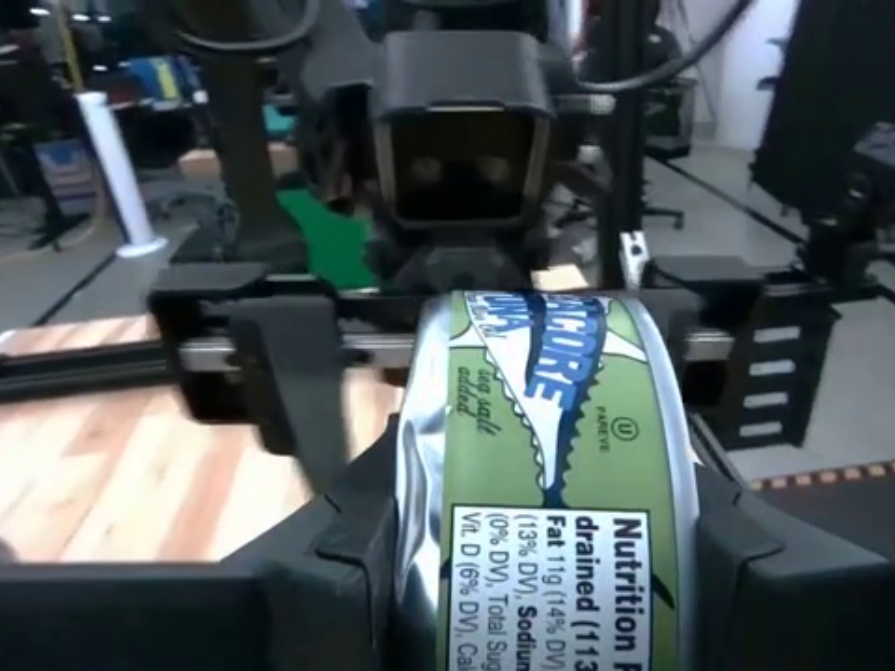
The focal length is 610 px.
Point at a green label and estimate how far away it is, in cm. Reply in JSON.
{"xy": [558, 534], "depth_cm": 6.8}
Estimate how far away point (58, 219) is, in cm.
414.8
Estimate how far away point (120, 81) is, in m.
3.541
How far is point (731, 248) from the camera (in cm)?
289.7
